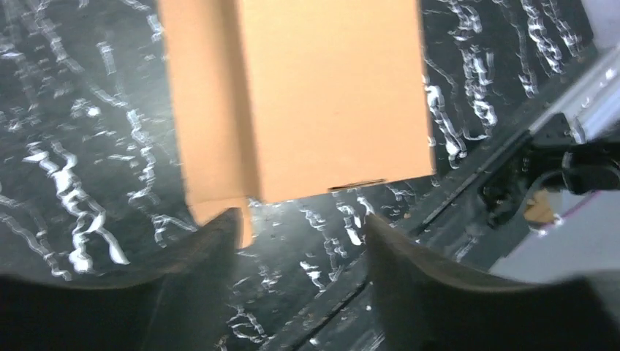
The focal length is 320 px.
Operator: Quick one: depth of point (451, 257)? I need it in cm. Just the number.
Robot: 42.2
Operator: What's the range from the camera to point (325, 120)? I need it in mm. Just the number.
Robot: 280
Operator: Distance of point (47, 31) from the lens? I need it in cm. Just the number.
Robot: 25.8
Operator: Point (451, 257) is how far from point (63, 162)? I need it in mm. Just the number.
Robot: 449
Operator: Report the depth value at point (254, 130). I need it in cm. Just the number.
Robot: 25.9
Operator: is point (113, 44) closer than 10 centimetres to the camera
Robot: no
